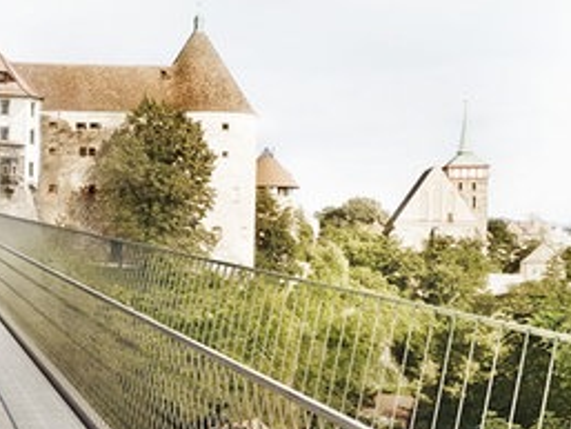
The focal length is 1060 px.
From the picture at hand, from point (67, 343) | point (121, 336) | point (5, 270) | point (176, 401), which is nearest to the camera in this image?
point (176, 401)

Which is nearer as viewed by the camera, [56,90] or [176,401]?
[176,401]

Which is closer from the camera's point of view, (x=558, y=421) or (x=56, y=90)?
(x=558, y=421)

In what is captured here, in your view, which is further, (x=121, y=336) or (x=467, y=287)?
(x=467, y=287)

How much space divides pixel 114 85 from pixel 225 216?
13093mm

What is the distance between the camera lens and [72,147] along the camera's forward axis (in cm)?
7058

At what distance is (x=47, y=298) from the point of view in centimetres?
975

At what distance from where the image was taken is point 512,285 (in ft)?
242

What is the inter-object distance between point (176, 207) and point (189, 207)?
862mm

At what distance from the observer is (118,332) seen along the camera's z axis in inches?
276

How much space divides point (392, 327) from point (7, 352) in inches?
234

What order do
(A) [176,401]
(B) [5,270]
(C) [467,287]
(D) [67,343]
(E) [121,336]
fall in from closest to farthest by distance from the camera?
(A) [176,401] < (E) [121,336] < (D) [67,343] < (B) [5,270] < (C) [467,287]

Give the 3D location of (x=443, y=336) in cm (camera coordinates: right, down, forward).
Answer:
(164, 130, 1164)

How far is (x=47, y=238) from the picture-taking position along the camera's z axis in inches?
441

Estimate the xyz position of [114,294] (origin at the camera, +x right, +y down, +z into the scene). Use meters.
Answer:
(-1.48, 0.69, 9.07)

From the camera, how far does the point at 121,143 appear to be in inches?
2638

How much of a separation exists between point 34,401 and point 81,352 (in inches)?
22.2

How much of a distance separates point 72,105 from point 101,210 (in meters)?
9.59

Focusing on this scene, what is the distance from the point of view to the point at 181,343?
5.46 metres

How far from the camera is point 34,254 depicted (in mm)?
11764

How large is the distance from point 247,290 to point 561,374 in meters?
11.2

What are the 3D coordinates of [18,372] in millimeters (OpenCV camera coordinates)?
(-2279, 1358, 8868)

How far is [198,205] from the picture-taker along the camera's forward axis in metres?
67.1
